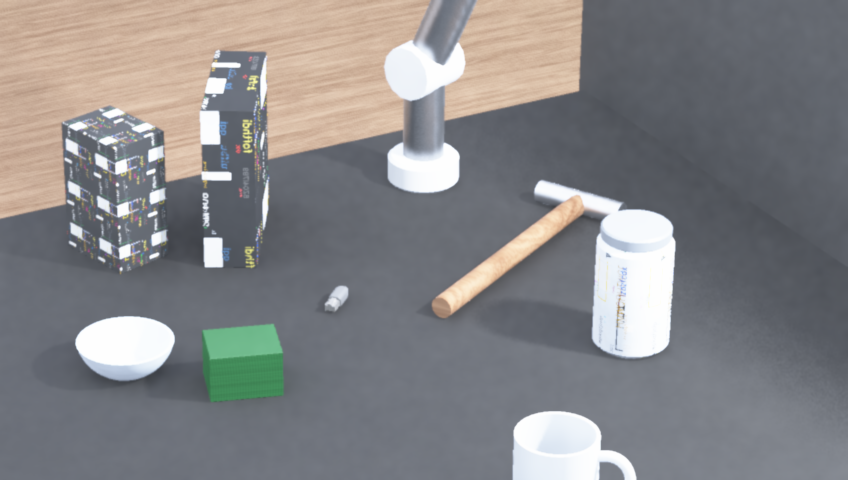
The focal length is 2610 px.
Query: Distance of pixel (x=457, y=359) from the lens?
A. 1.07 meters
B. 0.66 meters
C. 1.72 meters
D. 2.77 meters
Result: D
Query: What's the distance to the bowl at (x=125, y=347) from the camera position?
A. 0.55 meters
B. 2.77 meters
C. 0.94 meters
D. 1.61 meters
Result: B
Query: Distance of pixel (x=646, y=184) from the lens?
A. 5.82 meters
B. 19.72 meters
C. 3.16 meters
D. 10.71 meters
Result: C
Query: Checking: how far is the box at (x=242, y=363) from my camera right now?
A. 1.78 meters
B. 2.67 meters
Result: B
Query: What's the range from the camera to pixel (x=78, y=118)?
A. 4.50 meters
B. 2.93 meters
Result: B
